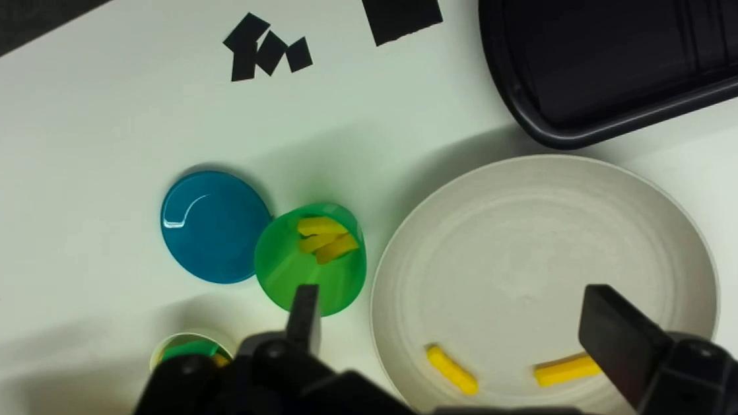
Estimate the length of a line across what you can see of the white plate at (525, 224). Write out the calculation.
True size ~ 24.6 cm
Opposite edges: (376, 275), (718, 297)
Size in pixels = sqrt((718 - 376)**2 + (297 - 275)**2) = 343 px
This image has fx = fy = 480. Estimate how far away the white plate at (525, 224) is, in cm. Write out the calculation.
Distance = focal length * true size / size in pixels = 480 * 24.6 / 343 = 34.4 cm
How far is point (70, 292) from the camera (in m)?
0.453
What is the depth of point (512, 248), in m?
0.380
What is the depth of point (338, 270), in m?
0.377
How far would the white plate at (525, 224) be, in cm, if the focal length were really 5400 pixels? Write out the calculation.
Distance = focal length * true size / size in pixels = 5400 * 24.6 / 343 = 387.3 cm
